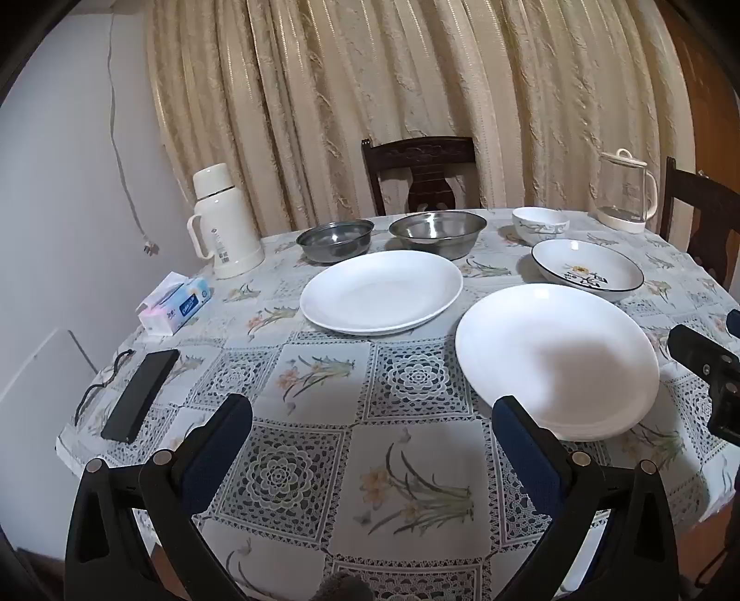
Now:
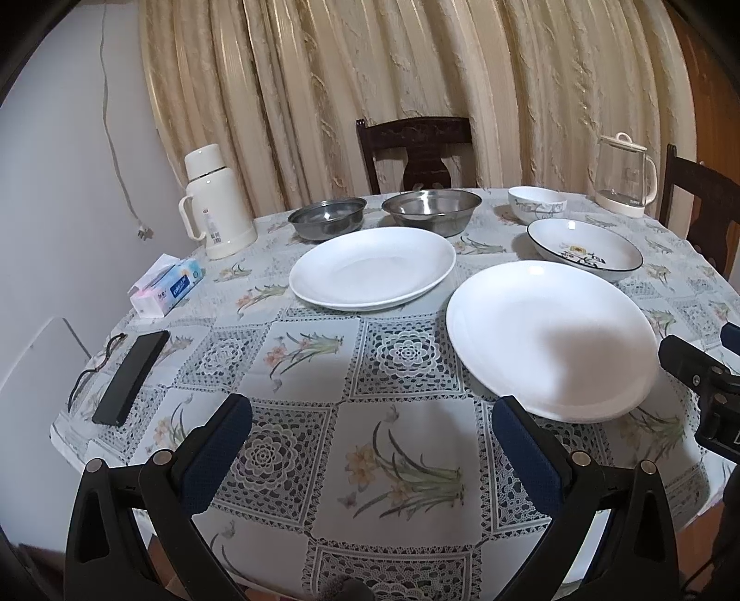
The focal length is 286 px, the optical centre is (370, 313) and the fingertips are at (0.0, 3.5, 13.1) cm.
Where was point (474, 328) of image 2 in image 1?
[482, 352]
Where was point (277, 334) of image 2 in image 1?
[289, 357]
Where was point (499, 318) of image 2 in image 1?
[505, 341]
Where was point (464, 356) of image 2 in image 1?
[473, 380]
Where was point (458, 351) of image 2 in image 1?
[466, 374]
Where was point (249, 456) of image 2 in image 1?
[265, 477]
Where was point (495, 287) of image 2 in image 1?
[501, 311]
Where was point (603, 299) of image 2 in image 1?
[605, 320]
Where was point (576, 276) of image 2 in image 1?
[580, 298]
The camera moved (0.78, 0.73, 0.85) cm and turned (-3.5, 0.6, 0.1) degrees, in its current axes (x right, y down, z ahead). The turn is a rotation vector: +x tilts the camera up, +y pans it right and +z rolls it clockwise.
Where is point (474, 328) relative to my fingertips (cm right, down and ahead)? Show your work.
Same point in image 1: (482, 352)
Lens distortion: small
Without the rotation = (482, 352) rotated by (3.5, -0.6, -0.1) degrees = (478, 334)
Disparity in y = 334 - 328 = 6 px, too small to triangulate
Depth ≈ 23.1 cm
Right of the camera ≈ 8.8 cm
Down from the camera ≈ 1.2 cm
Offset = (right, down, depth) - fingertips = (8.8, 1.2, 23.1) - (0.0, 3.5, 13.1) = (8.8, -2.3, 10.0) cm
Between the fingers? no
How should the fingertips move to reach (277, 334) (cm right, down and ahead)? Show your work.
Same point in image 1: (289, 357)
Lens distortion: small
Without the rotation = (289, 357) rotated by (3.5, -0.6, -0.1) degrees = (286, 340)
Disparity in x = 286 - 277 = 9 px, too small to triangulate
Depth ≈ 29.6 cm
Right of the camera ≈ -10.1 cm
Down from the camera ≈ 2.3 cm
Offset = (right, down, depth) - fingertips = (-10.1, 2.3, 29.6) - (0.0, 3.5, 13.1) = (-10.1, -1.2, 16.5) cm
Between the fingers? no
